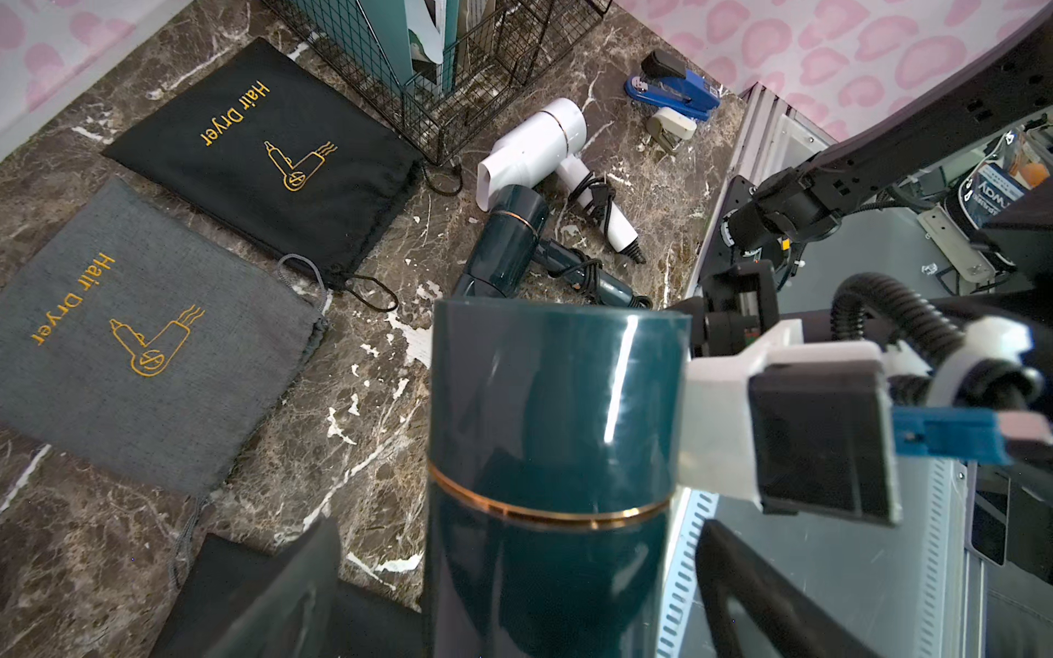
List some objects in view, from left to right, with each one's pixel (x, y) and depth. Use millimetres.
- gray drawstring bag: [134, 345], 340 mm
- black drawstring bag: [261, 145], 405 mm
- black wire basket: [486, 68], 518 mm
- white hair dryer: [549, 141], 440 mm
- blue stapler: [666, 81], 557 mm

